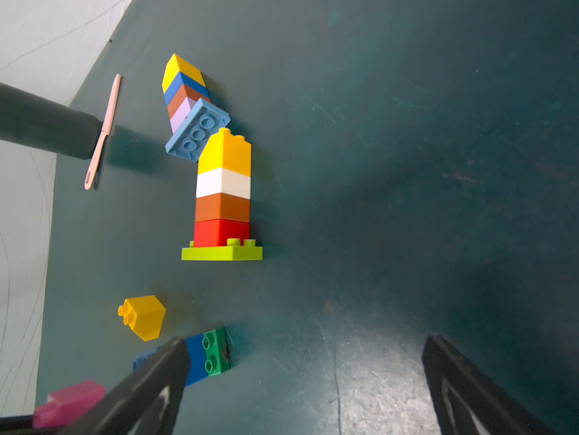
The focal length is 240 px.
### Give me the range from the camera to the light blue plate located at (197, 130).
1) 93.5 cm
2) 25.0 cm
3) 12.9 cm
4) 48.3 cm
2)

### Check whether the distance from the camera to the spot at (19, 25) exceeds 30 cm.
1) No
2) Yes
2)

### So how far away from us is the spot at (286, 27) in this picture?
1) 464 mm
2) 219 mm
2)

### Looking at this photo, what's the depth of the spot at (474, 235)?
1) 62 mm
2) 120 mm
2)

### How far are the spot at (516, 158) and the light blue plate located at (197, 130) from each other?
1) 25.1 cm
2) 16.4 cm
1)

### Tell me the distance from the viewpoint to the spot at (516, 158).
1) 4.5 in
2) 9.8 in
1)

